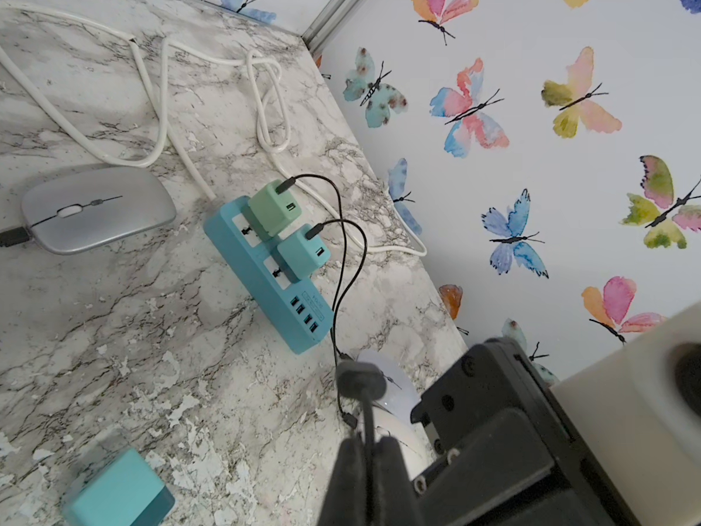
### If the teal power strip were moved slightly rightward in the frame, would it get farther from the silver wireless mouse in the image?
Yes

### If the wrist camera rolled 180 degrees about its lens axis, on which side of the teal power strip would the silver wireless mouse appear, left or right?
Right

